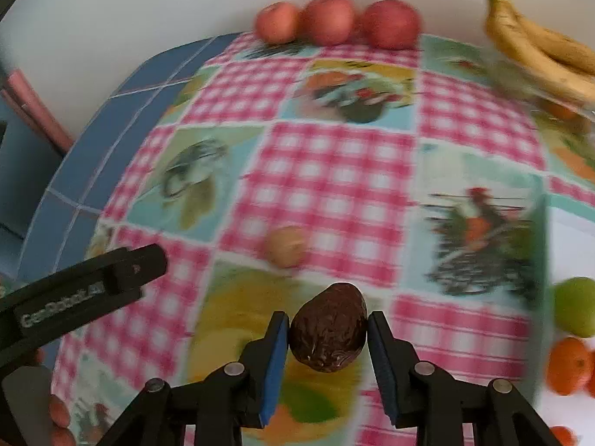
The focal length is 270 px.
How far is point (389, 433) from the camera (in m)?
0.12
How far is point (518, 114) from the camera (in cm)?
19.6
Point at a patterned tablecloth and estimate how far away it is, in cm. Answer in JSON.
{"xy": [339, 177], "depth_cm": 18.8}
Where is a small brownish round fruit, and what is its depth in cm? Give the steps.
Location: (285, 246)
Edges: (283, 269), (286, 226)
Size in pixels = √((286 - 283)² + (269 - 226)²) = 43 px
True size ≈ 2.5 cm
Depth = focal length × true size / size in pixels = 270 × 2.5 / 43 = 15.7 cm
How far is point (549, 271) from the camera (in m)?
0.12
